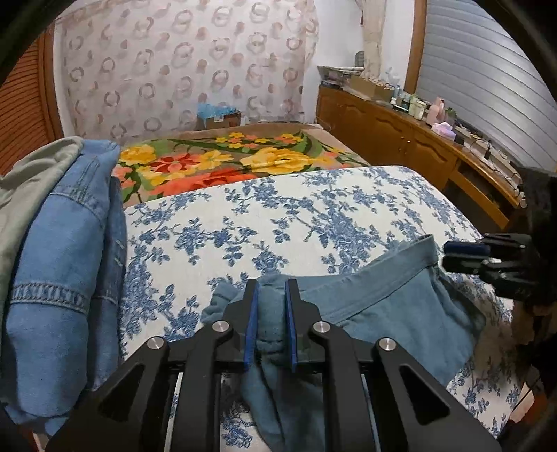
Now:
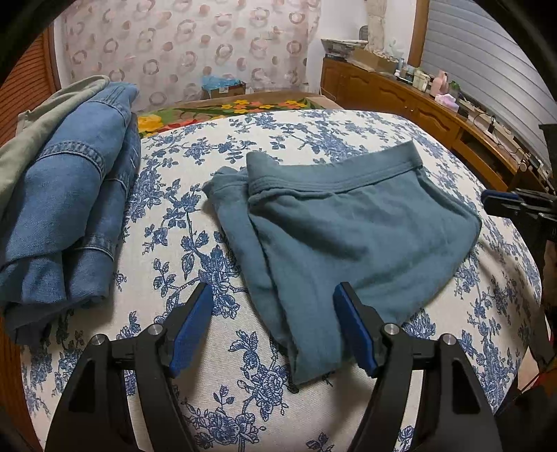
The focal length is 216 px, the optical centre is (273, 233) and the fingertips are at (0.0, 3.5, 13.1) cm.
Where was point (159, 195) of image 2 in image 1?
[152, 305]
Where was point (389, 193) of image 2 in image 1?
[401, 307]
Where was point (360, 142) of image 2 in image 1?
[370, 220]
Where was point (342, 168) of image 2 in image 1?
[358, 283]
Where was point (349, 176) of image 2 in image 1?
[365, 293]
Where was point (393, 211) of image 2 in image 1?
[403, 333]
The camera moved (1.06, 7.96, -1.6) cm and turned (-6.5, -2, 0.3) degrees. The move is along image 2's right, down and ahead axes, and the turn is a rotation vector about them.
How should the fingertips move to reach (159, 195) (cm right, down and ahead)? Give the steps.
Match in image 1: (152, 305)
Lens distortion: too large to triangulate
Estimated depth ≈ 18.0 cm
Right of the camera ≈ -10.7 cm
Down from the camera ≈ -3.6 cm
Offset = (right, down, depth) - fingertips = (-10.7, -3.6, 18.0) - (0.0, 3.5, 13.1) = (-10.7, -7.1, 4.9) cm
Between the fingers? no
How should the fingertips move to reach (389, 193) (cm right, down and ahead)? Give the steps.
Match in image 1: (401, 307)
Lens distortion: too large to triangulate
Estimated depth ≈ 17.0 cm
Right of the camera ≈ 10.4 cm
Down from the camera ≈ -3.6 cm
Offset = (right, down, depth) - fingertips = (10.4, -3.6, 17.0) - (0.0, 3.5, 13.1) = (10.4, -7.1, 3.9) cm
Between the fingers? no
